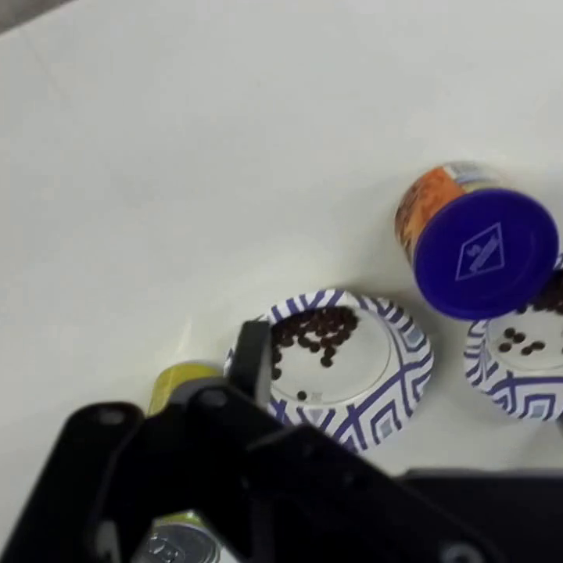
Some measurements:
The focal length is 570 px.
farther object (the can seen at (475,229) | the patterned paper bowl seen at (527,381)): patterned paper bowl
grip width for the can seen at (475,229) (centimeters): 8.2
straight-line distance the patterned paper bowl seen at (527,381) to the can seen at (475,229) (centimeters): 18.5
